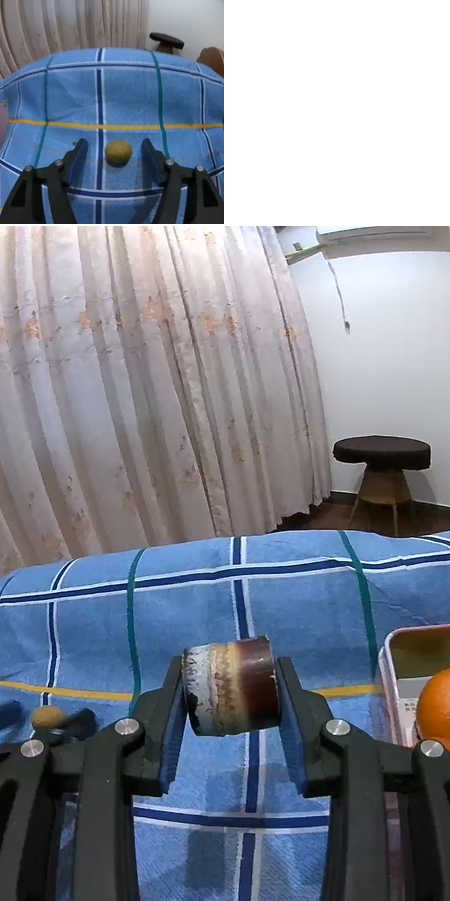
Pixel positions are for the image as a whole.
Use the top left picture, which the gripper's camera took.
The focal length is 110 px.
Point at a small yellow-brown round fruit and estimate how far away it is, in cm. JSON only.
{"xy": [118, 151], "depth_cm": 9.9}
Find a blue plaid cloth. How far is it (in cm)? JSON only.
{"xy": [126, 98], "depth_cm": 13.5}
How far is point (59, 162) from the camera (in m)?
0.071
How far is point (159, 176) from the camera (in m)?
0.064
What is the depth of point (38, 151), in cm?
10.9
